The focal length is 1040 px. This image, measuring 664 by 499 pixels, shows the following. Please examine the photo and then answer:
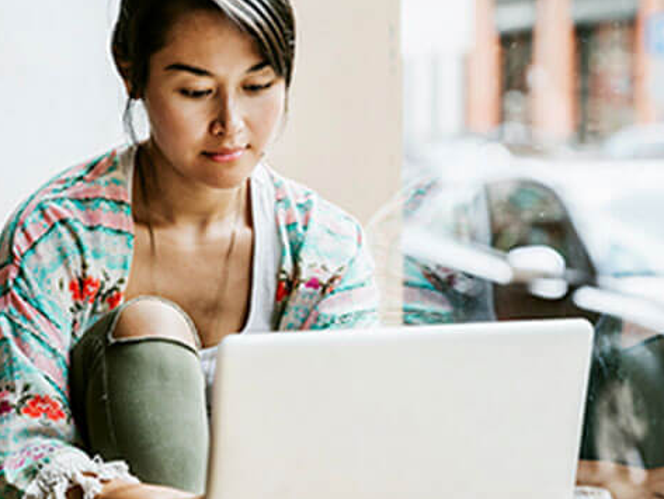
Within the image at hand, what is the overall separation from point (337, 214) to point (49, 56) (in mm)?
636

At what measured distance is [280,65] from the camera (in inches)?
48.1

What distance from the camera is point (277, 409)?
90 cm

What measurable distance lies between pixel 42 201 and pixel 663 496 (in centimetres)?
117

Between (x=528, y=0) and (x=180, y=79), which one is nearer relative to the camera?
(x=180, y=79)

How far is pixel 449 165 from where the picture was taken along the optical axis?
1.99 m

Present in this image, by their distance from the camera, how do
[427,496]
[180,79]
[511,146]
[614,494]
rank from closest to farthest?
[427,496]
[180,79]
[614,494]
[511,146]

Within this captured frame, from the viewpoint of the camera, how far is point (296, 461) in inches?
36.4

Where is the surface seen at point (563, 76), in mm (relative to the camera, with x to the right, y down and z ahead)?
(507, -378, 2311)

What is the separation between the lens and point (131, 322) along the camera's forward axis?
1.14 meters

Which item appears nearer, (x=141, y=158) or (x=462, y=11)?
(x=141, y=158)

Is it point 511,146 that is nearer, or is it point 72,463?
point 72,463

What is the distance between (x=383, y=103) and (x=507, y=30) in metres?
0.91

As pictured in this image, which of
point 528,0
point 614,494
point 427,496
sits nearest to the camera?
point 427,496

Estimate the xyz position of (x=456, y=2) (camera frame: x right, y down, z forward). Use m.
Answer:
(0.24, -0.48, 2.03)

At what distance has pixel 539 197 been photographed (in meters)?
2.00

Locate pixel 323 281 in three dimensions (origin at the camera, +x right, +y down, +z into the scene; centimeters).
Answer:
(-1, 4, 132)

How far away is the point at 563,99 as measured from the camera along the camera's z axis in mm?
2342

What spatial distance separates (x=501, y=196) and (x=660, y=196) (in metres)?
0.40

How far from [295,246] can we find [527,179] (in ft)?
2.71

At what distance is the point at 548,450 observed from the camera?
1.03 m

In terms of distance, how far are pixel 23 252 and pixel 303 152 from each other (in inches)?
18.1

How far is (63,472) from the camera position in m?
1.04
